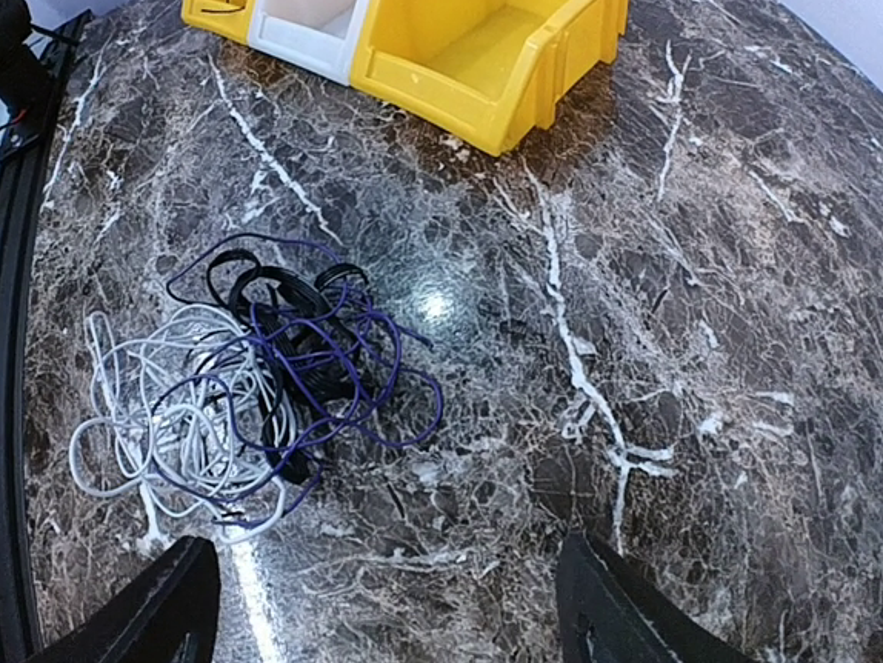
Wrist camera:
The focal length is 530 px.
best vertical move in the frame to get away from the yellow plastic bin @ 483,33: down
The yellow plastic bin @ 483,33 is out of line with the gripper, and to fix that it must be moved in the image to the left.
